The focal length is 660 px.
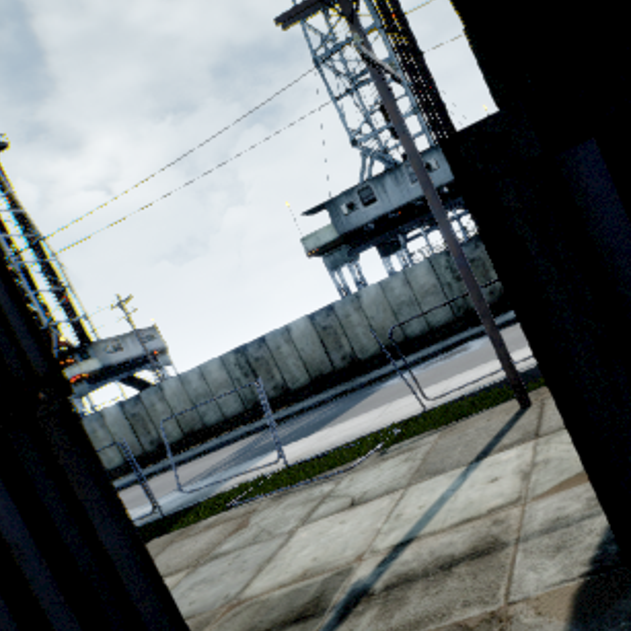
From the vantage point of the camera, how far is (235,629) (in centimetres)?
750

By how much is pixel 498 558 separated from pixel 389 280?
22858 millimetres

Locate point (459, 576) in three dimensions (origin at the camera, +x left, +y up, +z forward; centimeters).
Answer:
(-134, -244, 590)

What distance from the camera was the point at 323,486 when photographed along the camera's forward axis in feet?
39.8

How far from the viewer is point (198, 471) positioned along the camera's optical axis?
24.8 m

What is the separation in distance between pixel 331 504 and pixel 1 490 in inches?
287

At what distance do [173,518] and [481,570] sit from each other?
12.0 metres

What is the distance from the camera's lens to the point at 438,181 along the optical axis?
30.4 m

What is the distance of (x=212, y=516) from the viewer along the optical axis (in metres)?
14.3

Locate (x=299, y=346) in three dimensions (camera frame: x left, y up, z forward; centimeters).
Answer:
(57, -146, 3044)

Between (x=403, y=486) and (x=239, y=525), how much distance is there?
4.04 m

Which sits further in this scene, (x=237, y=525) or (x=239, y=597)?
(x=237, y=525)

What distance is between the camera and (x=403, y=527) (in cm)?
792

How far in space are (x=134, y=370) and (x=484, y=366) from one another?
1572 inches

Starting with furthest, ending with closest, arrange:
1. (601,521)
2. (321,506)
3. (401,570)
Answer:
(321,506) > (401,570) > (601,521)

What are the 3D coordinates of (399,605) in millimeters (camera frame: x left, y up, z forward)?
(-788, -2697, 5976)

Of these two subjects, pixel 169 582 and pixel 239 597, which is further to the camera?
pixel 169 582

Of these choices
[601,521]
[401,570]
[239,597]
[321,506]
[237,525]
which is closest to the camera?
[601,521]

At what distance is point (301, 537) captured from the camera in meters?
9.68

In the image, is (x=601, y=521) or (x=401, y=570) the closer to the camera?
(x=601, y=521)

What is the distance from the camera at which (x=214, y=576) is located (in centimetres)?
995

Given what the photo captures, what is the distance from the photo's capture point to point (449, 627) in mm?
5132

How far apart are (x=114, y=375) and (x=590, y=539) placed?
4806 cm
